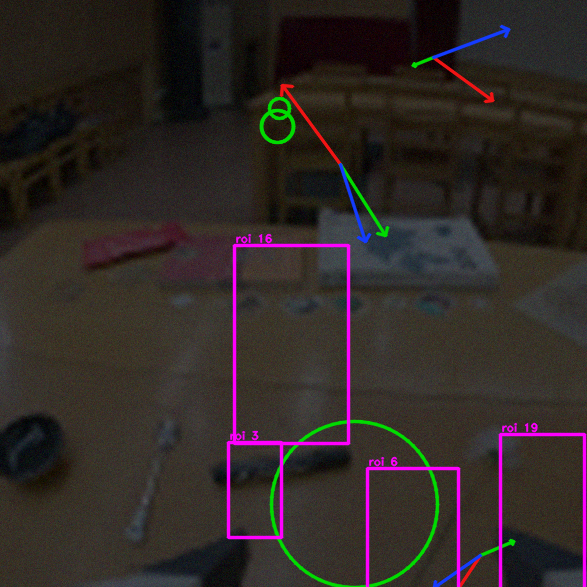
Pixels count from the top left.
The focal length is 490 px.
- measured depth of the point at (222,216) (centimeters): 302
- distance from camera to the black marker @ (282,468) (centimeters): 43
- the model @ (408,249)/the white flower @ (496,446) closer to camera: white flower
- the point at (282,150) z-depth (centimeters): 236
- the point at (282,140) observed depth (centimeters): 233
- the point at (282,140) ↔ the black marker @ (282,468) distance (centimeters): 211
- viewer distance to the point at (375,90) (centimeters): 245
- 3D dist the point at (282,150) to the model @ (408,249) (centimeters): 174
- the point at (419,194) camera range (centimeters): 322
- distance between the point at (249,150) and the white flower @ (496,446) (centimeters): 432
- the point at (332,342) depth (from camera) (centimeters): 62
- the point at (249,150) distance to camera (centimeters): 442
